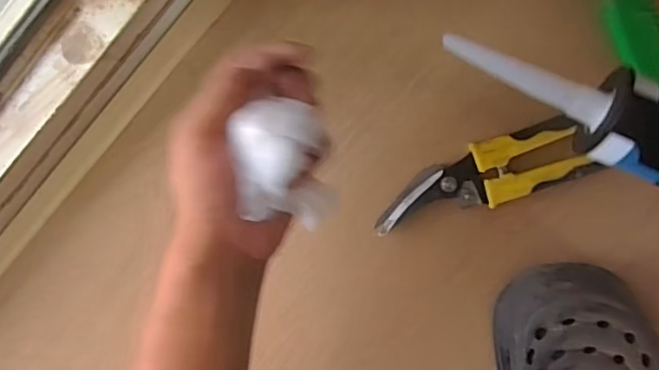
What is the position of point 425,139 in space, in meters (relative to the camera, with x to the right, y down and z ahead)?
(0.078, -0.037, 0.474)

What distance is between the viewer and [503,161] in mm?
460

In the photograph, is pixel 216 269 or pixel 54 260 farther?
pixel 54 260

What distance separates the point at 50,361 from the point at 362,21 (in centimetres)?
40.9

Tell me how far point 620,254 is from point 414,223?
16.6cm

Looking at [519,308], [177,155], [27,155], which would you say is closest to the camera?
[177,155]

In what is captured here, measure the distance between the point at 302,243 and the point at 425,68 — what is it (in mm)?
175

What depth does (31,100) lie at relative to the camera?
0.401m

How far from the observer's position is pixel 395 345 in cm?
50.2

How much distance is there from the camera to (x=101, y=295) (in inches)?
20.53

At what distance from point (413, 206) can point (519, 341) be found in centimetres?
13.1

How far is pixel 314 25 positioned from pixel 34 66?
0.218m

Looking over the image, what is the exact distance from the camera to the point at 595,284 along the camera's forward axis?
0.444m

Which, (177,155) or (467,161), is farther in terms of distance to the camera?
(467,161)

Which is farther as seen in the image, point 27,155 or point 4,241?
point 4,241

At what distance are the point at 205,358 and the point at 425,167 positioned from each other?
240mm

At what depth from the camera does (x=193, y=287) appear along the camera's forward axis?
1.074 ft

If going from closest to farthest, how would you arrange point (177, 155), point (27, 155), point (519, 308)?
point (177, 155)
point (27, 155)
point (519, 308)

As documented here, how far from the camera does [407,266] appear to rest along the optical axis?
490 millimetres

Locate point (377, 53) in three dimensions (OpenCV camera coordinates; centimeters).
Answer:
(3.8, -10.7, 46.4)

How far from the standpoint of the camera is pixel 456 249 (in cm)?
48.6

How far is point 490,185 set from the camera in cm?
46.5

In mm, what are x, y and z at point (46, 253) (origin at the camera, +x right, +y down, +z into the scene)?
(-246, 59, 478)
